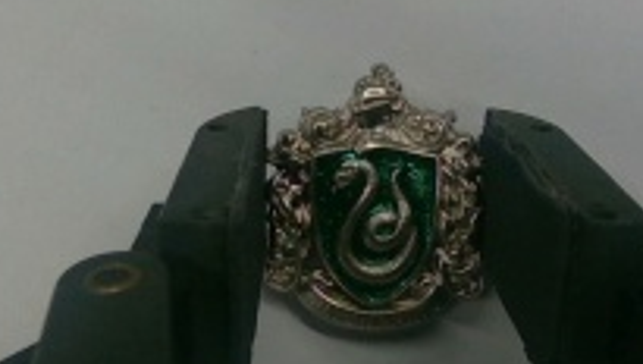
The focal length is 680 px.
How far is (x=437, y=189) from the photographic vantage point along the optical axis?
3.43 inches

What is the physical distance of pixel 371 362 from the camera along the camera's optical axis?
0.344 ft

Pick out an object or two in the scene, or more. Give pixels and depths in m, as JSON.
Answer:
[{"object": "green crest badge", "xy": [374, 208], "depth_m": 0.086}]

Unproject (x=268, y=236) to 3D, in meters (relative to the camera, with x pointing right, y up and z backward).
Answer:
(-0.007, -0.007, -0.091)

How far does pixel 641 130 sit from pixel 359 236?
0.06 m

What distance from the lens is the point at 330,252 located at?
3.43 inches

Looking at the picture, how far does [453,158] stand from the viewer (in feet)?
0.29

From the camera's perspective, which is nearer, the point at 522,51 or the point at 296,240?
the point at 296,240

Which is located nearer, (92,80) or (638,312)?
(638,312)

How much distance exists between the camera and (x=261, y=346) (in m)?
0.10

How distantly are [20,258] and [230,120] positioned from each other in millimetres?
45

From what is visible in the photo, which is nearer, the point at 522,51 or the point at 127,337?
the point at 127,337

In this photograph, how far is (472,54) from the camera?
124mm

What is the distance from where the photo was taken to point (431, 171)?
8.7 cm

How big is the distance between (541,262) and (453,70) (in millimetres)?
54

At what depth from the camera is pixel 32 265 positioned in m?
0.11

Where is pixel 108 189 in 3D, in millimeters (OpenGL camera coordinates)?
(-36, -1, -116)

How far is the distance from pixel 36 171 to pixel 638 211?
0.09 meters
